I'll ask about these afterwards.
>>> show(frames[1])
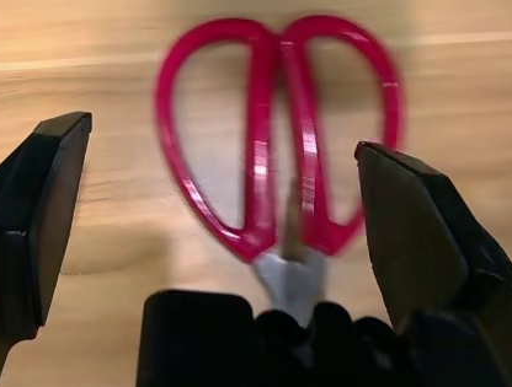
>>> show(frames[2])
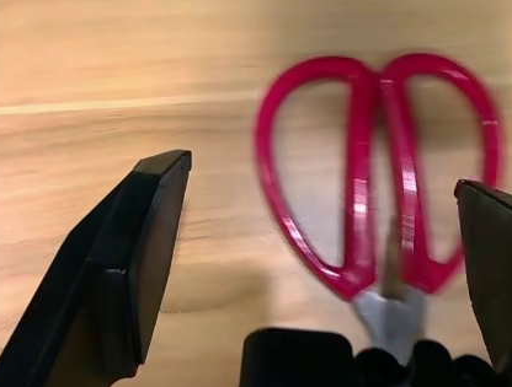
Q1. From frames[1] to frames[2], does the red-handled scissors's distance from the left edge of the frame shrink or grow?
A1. grow

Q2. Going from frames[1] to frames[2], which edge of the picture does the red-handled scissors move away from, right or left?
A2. left

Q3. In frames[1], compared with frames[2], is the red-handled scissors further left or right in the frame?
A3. left

